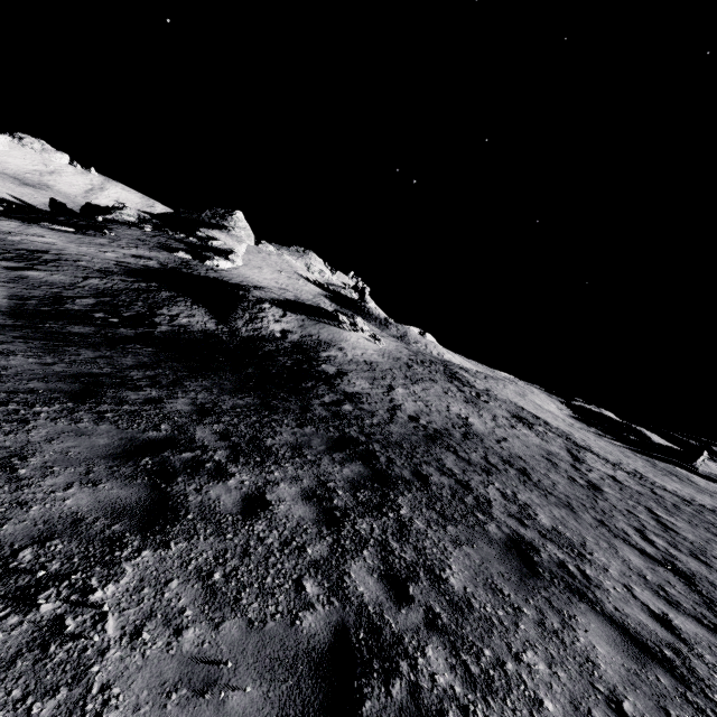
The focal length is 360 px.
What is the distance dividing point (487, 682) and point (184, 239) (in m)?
63.1

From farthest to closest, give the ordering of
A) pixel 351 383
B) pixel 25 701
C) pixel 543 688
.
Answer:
pixel 351 383 > pixel 543 688 > pixel 25 701

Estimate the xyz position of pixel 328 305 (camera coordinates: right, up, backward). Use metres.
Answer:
(-5.14, 9.21, -62.03)

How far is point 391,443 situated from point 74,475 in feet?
23.0

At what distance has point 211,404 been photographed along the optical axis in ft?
27.6

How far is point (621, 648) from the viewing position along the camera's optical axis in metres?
4.09

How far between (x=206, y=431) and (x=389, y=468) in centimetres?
373

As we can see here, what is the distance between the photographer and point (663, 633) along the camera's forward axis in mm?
4699

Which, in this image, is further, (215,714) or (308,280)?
(308,280)

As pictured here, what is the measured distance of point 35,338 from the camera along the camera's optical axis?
10438 millimetres

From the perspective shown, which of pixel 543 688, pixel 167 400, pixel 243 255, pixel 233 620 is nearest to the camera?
pixel 233 620

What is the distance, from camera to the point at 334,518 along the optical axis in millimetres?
4941

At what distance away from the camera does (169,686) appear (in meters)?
2.26

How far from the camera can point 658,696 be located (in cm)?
354

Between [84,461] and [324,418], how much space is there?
620cm

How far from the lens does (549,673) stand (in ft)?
11.0

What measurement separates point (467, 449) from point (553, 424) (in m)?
20.6

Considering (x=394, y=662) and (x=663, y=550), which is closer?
(x=394, y=662)

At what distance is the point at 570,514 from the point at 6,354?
1327 centimetres

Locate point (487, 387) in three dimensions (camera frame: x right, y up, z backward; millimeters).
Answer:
(12520, -2764, -34688)

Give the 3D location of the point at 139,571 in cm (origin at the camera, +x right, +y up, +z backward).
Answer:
(-187, -182, -305)

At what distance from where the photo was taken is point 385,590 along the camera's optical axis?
3.78 m

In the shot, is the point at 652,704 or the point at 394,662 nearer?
the point at 394,662
